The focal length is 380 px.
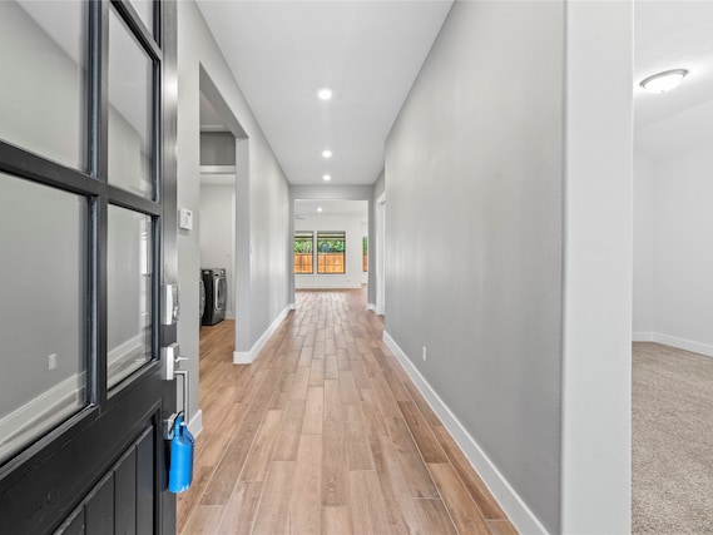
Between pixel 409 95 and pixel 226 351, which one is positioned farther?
pixel 226 351

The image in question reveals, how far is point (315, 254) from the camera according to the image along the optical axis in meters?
13.4

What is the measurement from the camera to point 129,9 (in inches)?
29.4

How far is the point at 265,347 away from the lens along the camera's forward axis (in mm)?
4472

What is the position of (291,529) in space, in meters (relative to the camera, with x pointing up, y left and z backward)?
(-1.01, 0.25, -1.46)

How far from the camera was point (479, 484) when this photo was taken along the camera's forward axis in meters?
1.76

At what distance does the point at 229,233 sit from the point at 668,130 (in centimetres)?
641

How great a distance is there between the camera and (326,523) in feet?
4.89

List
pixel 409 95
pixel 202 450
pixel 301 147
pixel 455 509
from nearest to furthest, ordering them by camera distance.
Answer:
pixel 455 509 < pixel 202 450 < pixel 409 95 < pixel 301 147

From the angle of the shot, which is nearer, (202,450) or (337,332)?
(202,450)

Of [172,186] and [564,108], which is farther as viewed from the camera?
[564,108]

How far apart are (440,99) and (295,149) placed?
3.21 metres

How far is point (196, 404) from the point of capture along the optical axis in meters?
2.31

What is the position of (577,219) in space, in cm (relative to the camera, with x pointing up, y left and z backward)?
(15, -70, -121)

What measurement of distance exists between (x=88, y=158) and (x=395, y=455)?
6.31 feet

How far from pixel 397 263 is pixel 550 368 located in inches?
113

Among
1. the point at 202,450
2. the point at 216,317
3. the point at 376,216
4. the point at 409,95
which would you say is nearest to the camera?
the point at 202,450

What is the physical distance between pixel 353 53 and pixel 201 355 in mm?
3346

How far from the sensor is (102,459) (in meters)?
0.67

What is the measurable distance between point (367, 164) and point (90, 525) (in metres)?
5.99

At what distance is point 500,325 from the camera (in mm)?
1640

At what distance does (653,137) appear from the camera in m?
4.44

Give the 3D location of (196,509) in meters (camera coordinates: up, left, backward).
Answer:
(-1.00, 0.66, -1.57)
